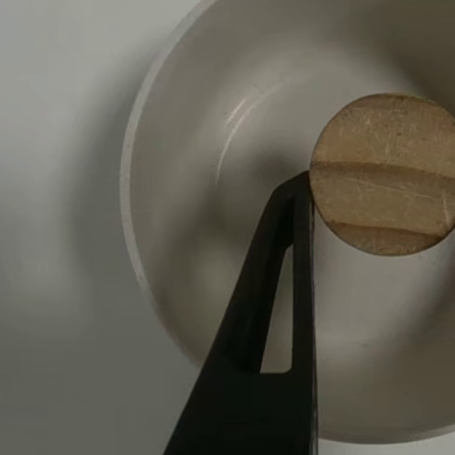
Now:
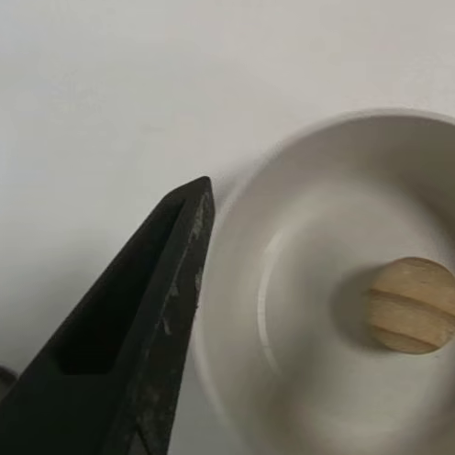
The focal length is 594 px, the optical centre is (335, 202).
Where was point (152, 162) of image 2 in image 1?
[82, 17]
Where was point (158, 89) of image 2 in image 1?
out of view
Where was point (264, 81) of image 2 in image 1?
out of view
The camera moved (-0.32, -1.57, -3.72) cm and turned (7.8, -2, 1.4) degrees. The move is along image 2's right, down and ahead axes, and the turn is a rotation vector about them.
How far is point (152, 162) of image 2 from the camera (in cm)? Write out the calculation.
Same point in image 1: (82, 17)
Lens distortion: small
With the camera's turn undone = (82, 17) rotated by (-7.8, 2, -1.4) degrees = (110, 110)
Parallax in y = 110 - 162 = -52 px
Pixels from centre = 110 - 202 = -92 px
Depth = (focal length * move down - pixels from centre * move ahead) / parallax = (594 * (-1.57) - (-92) * (-3.72)) / (-52) = (-932.58 - 342.24) / (-52) = -1274.82 / (-52) = 24.5 cm
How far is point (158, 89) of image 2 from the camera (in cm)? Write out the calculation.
Same point in image 1: out of view, so can't triangulate
Depth by eye ~ 24.6 cm
